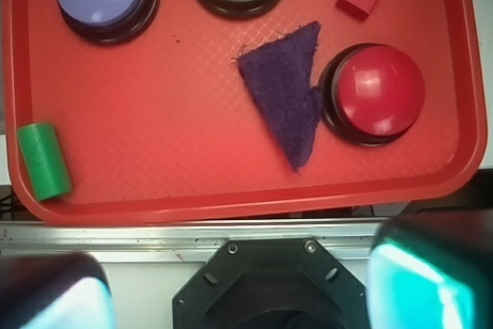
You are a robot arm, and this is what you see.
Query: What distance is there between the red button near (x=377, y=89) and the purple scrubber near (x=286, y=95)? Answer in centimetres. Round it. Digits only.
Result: 7
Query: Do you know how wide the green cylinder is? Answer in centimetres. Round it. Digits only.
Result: 3
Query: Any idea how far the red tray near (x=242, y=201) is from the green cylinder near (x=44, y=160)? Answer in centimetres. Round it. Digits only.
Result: 16
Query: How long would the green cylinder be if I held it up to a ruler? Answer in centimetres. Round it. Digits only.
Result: 6
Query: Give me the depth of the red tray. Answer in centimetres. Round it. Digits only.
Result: 30
